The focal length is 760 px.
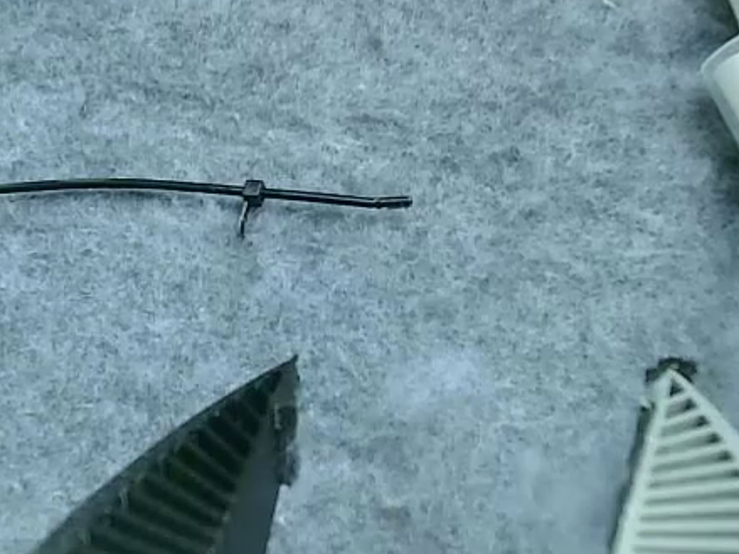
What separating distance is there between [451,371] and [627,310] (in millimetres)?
37

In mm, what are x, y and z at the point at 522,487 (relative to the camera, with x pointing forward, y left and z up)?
(152, -30, -41)

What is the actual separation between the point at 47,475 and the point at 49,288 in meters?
0.04

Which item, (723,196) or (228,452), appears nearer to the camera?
(228,452)

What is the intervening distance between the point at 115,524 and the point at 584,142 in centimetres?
12.2

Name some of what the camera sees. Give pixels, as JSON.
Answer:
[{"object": "black cable tie", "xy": [253, 191]}]

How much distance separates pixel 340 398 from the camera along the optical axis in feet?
0.52

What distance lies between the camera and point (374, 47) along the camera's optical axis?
0.17 meters

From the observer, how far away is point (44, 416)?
16.2 centimetres

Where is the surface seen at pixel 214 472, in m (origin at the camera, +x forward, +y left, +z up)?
(0.105, 0.022, -0.027)

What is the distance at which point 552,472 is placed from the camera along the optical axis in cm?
15.2

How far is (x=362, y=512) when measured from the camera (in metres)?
0.15

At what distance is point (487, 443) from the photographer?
0.505ft

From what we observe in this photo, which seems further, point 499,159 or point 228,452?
point 499,159

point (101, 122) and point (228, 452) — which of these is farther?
point (101, 122)

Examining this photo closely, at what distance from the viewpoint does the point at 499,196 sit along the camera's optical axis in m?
0.16

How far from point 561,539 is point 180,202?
0.11m

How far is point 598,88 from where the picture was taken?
0.547 ft
